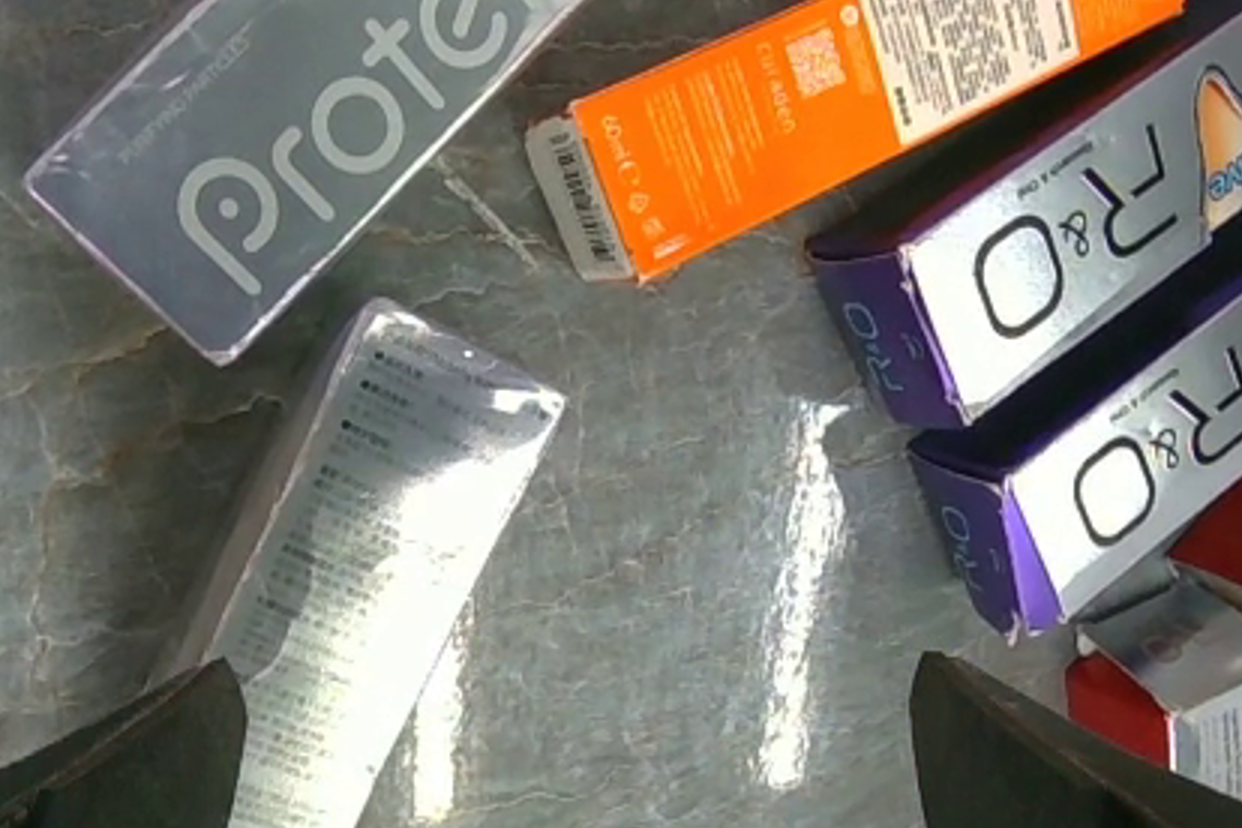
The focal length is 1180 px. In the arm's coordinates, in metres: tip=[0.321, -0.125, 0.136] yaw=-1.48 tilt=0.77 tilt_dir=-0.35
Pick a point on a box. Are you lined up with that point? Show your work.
Box: at (694, 151)
Where the gripper would land if lowered vertically: (407, 557)
Offset right in the image ~ 0.062 m
Offset up in the image ~ 0.079 m
Image right, in the arm's axes = (cos(yaw), sin(yaw)) = (cos(-1.48), sin(-1.48)) = (0.091, -0.996)
Image up, in the arm's axes = (-sin(yaw), cos(yaw)) = (0.996, 0.091)
Move = offset right * image right + offset up * image up = 0.062 * (0.091, -0.996) + 0.079 * (0.996, 0.091) = (0.084, -0.055) m
Target = tip + move = (0.321, -0.125) + (0.084, -0.055) = (0.405, -0.180) m
Distance to move = sqrt(0.084**2 + (-0.055)**2) = 0.100 m
Lined up (within 0.02 m)? 0.100 >= 0.02, so no
